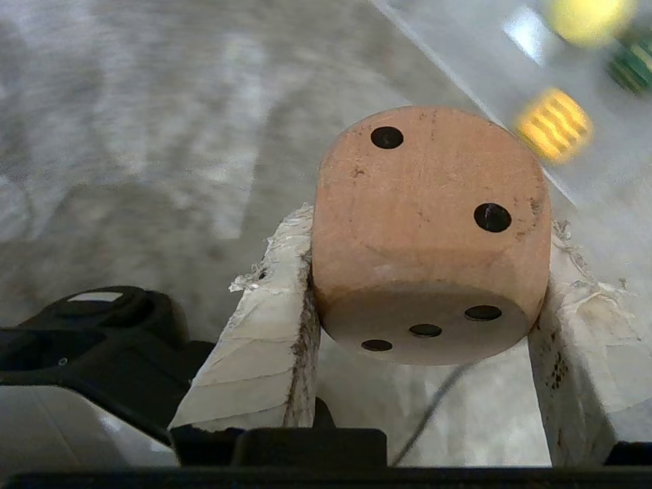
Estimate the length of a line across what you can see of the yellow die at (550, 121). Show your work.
Real size ≈ 6.2 cm
Edges: (534, 103), (577, 151)
Apparent size = √((577 - 534)² + (151 - 103)²) = 64 px
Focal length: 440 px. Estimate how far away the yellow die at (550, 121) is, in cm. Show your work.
Depth = focal length × real size / apparent size = 440 × 6.2 / 64 = 42.6 cm
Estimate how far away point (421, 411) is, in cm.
53.5
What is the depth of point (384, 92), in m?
0.450
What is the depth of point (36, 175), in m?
0.492
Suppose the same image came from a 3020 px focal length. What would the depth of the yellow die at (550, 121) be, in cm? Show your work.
Depth = focal length × real size / apparent size = 3020 × 6.2 / 64 = 292.6 cm
